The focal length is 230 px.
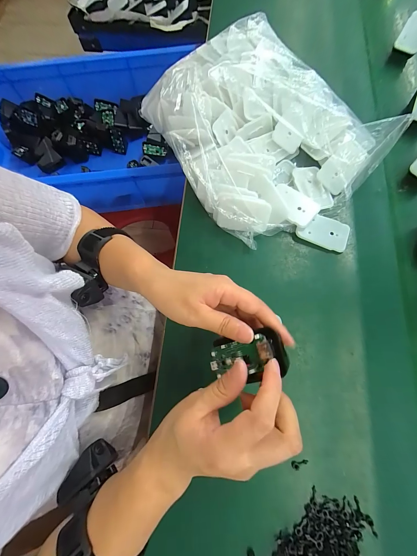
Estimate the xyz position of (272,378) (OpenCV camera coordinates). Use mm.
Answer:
(49, 76, 179)

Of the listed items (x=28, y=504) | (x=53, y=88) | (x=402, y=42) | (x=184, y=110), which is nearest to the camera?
(x=28, y=504)

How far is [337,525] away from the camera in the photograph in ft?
0.770

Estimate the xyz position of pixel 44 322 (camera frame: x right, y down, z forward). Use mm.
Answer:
(-131, 36, 186)

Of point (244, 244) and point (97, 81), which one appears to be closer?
point (244, 244)

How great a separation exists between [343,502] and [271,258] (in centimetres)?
27.1

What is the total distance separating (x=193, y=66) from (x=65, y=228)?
0.989 feet

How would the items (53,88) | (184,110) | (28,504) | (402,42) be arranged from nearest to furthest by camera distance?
(28,504), (184,110), (402,42), (53,88)

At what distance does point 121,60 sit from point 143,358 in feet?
2.378

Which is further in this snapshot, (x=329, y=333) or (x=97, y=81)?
(x=97, y=81)

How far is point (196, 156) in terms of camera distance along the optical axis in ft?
1.058

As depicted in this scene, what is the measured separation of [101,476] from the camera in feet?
0.802

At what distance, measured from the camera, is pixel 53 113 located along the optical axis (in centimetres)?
62.3

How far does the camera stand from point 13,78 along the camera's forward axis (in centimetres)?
57.8

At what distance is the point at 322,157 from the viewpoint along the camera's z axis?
1.085ft

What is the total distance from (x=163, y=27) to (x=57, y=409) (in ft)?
3.121

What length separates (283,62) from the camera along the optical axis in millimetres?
347

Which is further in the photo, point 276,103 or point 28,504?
point 276,103

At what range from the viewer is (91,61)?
1.912 ft

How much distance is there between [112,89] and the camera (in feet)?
2.112

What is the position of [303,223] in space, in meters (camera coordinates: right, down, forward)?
(0.129, -0.074, 0.318)

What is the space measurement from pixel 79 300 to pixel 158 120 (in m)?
0.307
